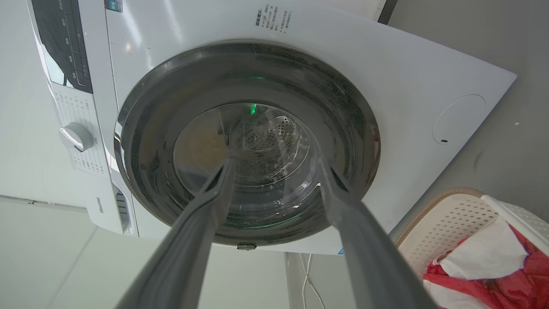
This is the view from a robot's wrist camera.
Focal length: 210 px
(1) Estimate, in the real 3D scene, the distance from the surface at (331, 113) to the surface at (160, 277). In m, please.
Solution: Around 0.328 m.
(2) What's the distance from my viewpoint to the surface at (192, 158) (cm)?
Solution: It's 44.3 cm away.
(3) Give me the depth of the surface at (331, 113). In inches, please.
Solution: It's about 13.7 in away.
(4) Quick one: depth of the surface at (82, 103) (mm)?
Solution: I'd say 390 mm.
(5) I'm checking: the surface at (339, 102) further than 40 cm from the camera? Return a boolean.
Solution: False
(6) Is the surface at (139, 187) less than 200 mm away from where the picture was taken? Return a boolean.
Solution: False
